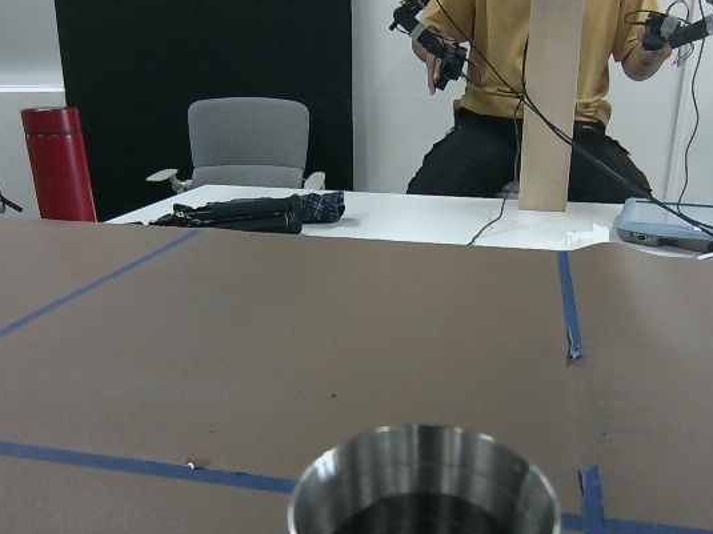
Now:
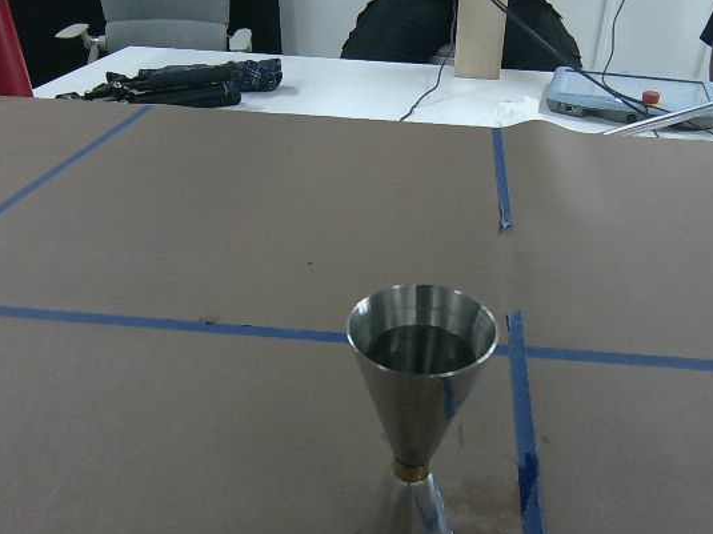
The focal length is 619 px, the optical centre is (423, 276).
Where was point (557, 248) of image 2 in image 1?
[642, 384]
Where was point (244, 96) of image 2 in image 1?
[305, 227]
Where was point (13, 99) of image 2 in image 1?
[70, 223]
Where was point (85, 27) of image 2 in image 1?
[175, 172]
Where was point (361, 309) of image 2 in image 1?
[323, 470]
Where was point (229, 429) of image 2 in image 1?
out of view
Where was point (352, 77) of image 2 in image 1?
[416, 210]
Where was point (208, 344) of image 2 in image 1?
[188, 496]
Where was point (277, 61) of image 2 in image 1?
[340, 195]
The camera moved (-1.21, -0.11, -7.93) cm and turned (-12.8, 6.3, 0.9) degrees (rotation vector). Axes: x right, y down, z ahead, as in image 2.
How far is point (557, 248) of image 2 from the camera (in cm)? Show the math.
Match in image 1: (642, 384)
Lens distortion: small
Without the rotation = (642, 384) rotated by (12.8, -6.3, -0.9) degrees = (566, 241)
Disparity in x = 566 - 557 = 9 px, too small to triangulate
Depth ≈ 48.0 cm
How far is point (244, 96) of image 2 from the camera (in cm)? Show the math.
Match in image 1: (305, 227)
Lens distortion: small
Without the rotation = (305, 227) rotated by (12.8, -6.3, -0.9) degrees = (223, 82)
Disparity in x = 223 - 244 = -21 px
Pixels from centre = 223 - 423 = -200 px
Depth = (focal length × move right - pixels from centre × move ahead) / disparity = (619 × (-1.21) - (-200) × (-7.93)) / (-21) = (-748.99 - 1586) / (-21) = -2334.99 / (-21) = 111.2 cm
